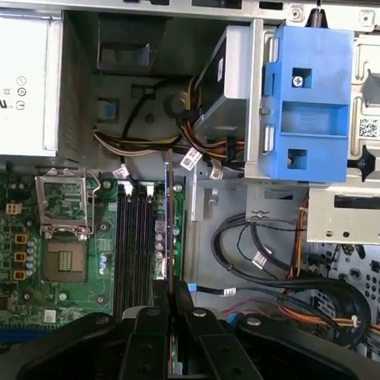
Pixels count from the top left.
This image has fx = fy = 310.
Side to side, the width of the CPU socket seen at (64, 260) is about four centimetres.
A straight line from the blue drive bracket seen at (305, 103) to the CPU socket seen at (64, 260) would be twenty-five centimetres long.
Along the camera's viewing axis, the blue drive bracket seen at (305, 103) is seventeen centimetres out.
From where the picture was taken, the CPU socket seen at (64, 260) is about thirty-two centimetres away.
